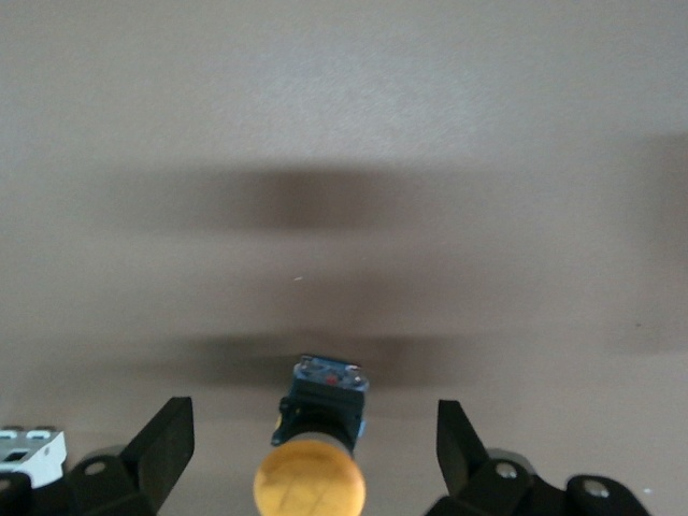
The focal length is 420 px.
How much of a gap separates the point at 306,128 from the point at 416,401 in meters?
0.151

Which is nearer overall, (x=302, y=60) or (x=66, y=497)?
(x=66, y=497)

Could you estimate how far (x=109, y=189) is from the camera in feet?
0.637

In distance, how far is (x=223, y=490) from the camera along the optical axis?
0.767 ft

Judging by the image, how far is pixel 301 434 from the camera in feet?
0.508

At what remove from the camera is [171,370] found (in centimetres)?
21.6

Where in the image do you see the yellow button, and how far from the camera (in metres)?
(311, 481), 0.141 metres

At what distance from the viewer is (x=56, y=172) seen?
192mm

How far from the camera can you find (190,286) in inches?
8.10

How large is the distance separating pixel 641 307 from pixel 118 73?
0.910ft

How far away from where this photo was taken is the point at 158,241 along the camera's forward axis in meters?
0.200

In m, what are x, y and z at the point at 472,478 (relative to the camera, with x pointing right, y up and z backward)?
(0.031, -0.054, -0.102)

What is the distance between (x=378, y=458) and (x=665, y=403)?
161mm

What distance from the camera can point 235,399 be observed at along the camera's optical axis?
0.724 ft

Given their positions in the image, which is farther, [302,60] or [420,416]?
[420,416]

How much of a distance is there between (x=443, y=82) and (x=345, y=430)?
160 millimetres

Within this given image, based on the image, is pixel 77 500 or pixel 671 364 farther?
pixel 671 364

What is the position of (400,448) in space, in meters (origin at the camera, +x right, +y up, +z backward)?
(0.030, -0.105, -0.230)
